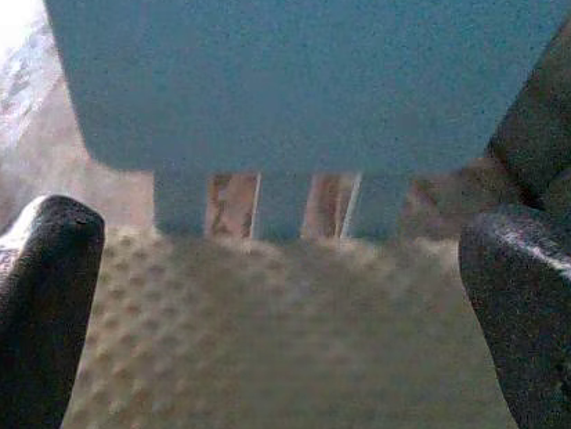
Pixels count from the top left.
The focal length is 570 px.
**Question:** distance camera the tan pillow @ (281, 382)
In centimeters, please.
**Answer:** 40.0 centimeters

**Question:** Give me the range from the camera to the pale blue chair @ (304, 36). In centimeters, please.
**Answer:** 38.9 centimeters

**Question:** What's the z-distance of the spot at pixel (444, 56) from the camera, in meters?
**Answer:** 0.420 meters

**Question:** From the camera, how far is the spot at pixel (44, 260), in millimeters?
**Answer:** 76 millimeters

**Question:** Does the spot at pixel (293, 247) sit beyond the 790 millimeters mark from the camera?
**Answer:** nope

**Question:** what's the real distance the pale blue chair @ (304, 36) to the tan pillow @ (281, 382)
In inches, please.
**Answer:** 9.5 inches

